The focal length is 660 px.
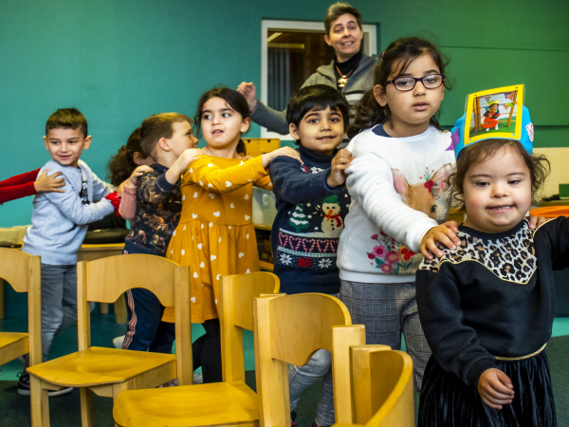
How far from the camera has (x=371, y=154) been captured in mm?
1672

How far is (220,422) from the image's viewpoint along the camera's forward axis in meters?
1.49

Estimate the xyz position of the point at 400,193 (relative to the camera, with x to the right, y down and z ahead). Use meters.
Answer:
(0.30, -0.05, 1.69)

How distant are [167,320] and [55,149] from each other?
3.51ft

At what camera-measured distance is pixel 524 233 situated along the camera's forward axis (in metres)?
1.28

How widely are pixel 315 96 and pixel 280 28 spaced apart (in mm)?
3503

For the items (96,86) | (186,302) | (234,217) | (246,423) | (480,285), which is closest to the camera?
(480,285)

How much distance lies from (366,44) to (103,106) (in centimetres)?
221

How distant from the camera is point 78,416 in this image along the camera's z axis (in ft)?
8.34

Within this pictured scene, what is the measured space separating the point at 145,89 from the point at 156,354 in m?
3.27

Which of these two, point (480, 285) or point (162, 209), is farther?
point (162, 209)

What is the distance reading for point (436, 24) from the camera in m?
5.58

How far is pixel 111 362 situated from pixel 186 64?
11.3ft

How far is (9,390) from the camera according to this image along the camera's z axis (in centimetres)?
291

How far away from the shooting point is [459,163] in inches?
53.5

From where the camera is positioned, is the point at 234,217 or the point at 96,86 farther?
the point at 96,86

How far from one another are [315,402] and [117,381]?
1.01 metres

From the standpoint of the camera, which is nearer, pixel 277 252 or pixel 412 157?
pixel 412 157

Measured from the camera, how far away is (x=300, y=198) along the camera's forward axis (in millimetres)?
1771

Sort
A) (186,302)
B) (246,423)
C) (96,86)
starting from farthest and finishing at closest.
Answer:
1. (96,86)
2. (186,302)
3. (246,423)

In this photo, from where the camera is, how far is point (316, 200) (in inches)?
79.9

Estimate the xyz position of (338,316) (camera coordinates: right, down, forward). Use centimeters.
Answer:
(10, 19, 119)

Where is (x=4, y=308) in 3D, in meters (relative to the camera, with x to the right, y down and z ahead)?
(-1.90, 0.65, 4.48)
